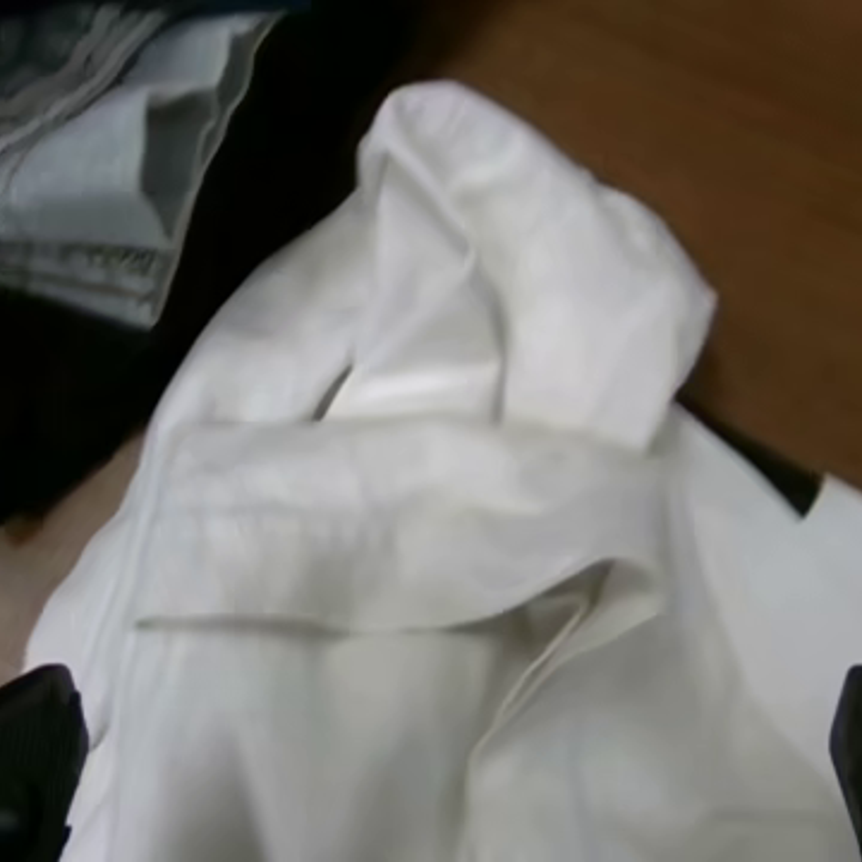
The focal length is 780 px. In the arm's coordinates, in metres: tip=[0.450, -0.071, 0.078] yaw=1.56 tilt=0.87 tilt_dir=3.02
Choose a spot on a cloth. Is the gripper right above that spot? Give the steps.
Cloth: at (621, 606)
Where the gripper would land: (409, 733)
Error right in the picture ~ 0.045 m
Error up in the picture ~ 0.026 m
Picture right, in the arm's axes = (cos(yaw), sin(yaw)) = (cos(1.56), sin(1.56)) = (0.011, 1.000)
Picture up, in the arm's axes = (-sin(yaw), cos(yaw)) = (-1.000, 0.011)
Move = error right * picture right + error up * picture up = 0.045 * (0.011, 1.000) + 0.026 * (-1.000, 0.011) = (-0.026, 0.045) m
New position = tip + move = (0.450, -0.071) + (-0.026, 0.045) = (0.424, -0.026) m
Length of the move = sqrt((-0.026)**2 + 0.045**2) = 0.052 m
Lined up (within 0.02 m)? 0.052 >= 0.02, so no
